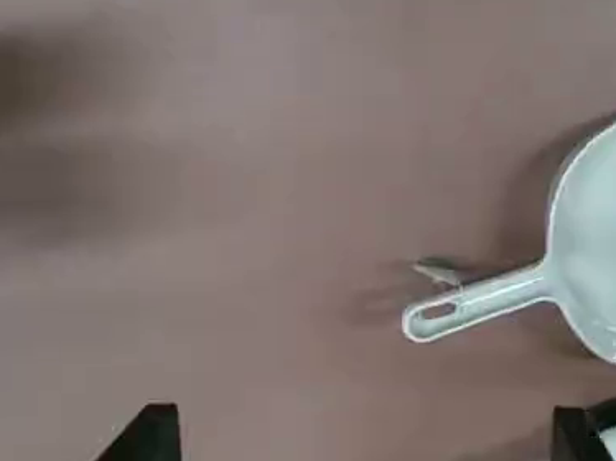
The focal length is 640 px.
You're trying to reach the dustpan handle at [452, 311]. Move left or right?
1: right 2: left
1: right
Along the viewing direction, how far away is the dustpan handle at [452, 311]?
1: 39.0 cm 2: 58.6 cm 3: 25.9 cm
2: 58.6 cm
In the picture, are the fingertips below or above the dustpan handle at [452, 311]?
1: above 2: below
2: below
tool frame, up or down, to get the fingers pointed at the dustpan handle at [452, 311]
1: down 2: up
1: down
